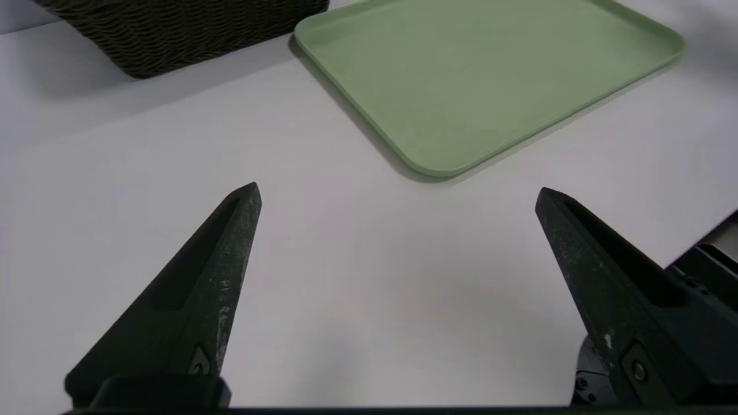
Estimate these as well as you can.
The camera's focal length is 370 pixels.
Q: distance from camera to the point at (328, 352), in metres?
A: approximately 0.228m
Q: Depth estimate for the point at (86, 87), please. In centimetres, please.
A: approximately 36.6cm
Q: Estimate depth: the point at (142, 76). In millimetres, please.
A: approximately 371mm
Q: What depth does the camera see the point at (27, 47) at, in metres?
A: approximately 0.401m
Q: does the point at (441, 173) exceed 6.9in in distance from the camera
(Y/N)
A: Y
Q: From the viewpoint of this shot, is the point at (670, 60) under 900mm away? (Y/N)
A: Y
